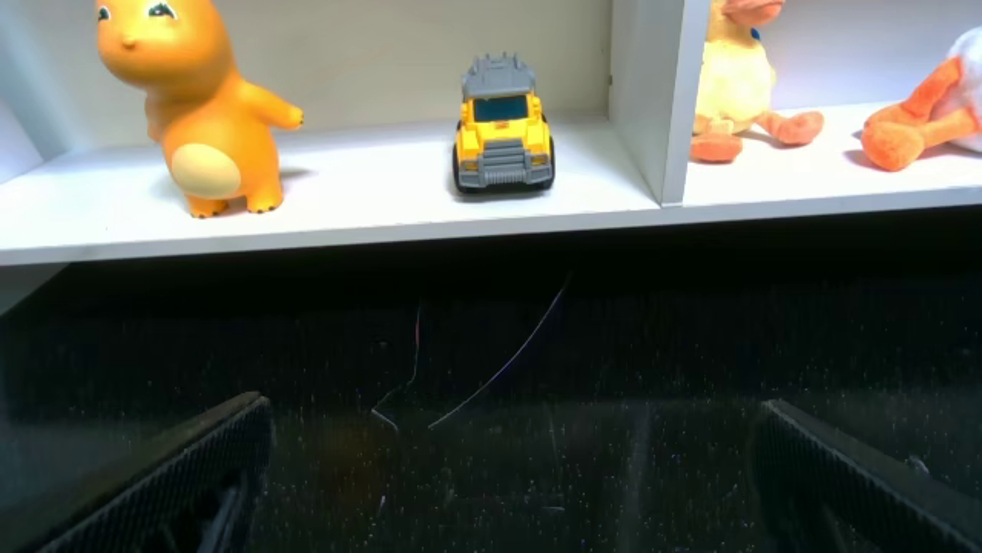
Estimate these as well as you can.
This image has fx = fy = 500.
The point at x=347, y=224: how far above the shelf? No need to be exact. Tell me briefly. Its height is 0 mm.
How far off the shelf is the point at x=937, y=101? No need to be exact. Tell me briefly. Its height is 32 mm.
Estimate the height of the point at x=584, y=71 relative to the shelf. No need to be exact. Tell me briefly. It's 30 mm up.
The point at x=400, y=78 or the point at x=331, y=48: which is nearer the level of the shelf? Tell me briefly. It's the point at x=400, y=78.
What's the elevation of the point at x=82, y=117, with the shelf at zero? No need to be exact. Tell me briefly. It's 33 mm up.
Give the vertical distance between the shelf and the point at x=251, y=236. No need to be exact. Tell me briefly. It's 0 mm up.
